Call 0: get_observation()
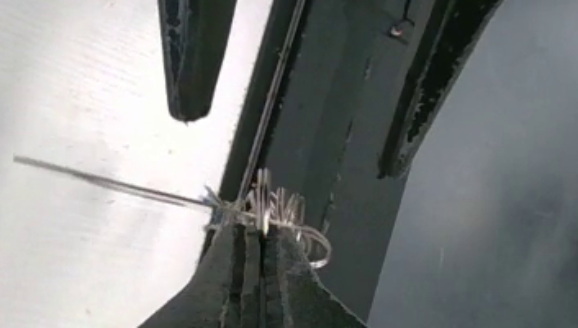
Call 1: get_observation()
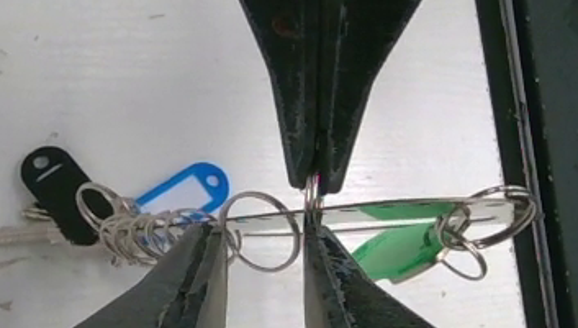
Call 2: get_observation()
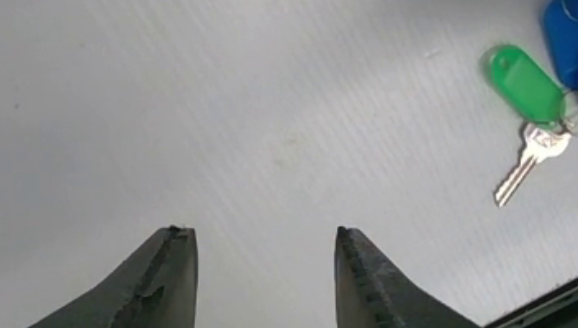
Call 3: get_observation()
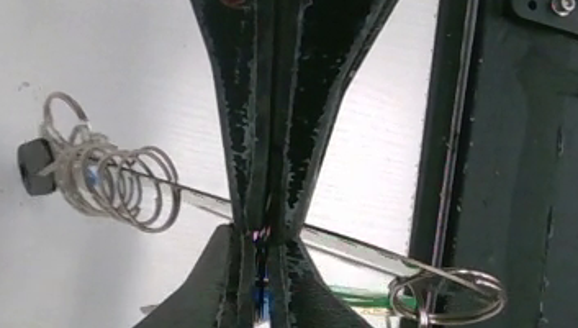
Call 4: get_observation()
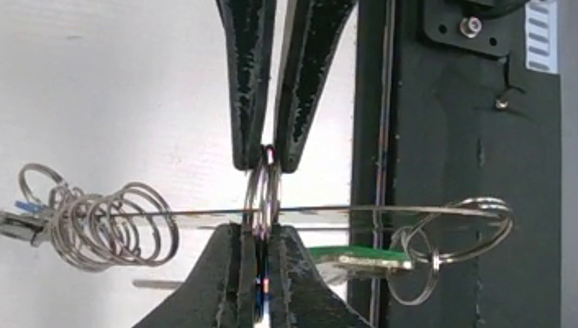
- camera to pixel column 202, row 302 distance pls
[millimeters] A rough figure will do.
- Around 98 mm
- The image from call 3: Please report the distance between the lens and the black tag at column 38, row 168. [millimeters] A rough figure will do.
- Around 336 mm
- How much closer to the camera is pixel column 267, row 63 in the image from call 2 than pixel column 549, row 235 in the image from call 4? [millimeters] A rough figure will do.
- 159 mm
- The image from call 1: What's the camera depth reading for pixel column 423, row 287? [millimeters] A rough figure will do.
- Around 330 mm
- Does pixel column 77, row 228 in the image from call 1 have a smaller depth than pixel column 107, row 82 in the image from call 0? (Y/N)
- Y
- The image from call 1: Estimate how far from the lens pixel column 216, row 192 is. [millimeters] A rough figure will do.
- Around 313 mm
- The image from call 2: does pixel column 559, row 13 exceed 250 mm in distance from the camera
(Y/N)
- Y
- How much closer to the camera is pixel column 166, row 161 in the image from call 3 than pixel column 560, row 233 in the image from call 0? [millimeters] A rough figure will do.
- 318 mm
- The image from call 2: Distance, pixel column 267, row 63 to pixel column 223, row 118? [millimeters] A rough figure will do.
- Around 33 mm
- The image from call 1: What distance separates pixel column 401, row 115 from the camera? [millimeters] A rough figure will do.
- Around 349 mm
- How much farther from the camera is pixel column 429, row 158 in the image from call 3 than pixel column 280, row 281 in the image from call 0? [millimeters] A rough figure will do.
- 308 mm
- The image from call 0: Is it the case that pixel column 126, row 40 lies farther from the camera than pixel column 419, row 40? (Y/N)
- Y
